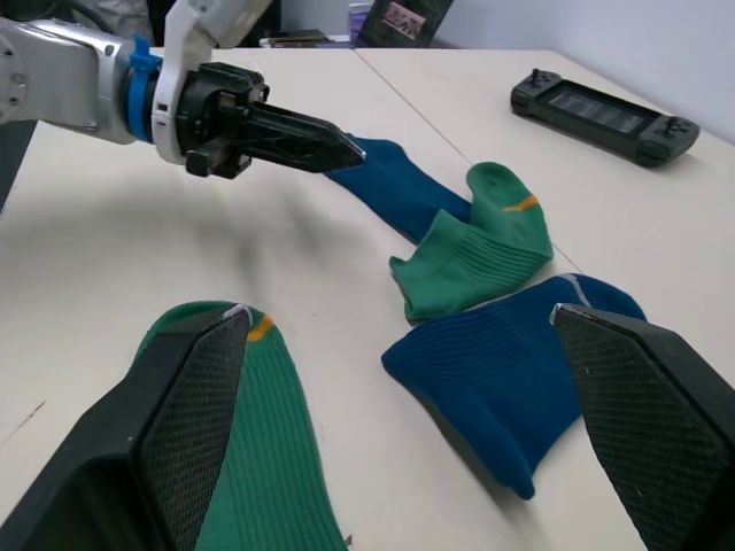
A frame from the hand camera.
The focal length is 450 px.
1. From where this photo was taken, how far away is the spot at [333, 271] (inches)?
The camera is 11.8 inches from the spot at [333, 271].
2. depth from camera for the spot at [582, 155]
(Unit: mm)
The depth is 489 millimeters.
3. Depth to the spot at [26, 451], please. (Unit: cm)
Maybe 19.1 centimeters.
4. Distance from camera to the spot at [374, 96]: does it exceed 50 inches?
no
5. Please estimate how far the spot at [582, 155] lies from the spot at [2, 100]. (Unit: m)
It comes to 0.504 meters.
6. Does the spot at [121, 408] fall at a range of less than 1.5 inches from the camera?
no
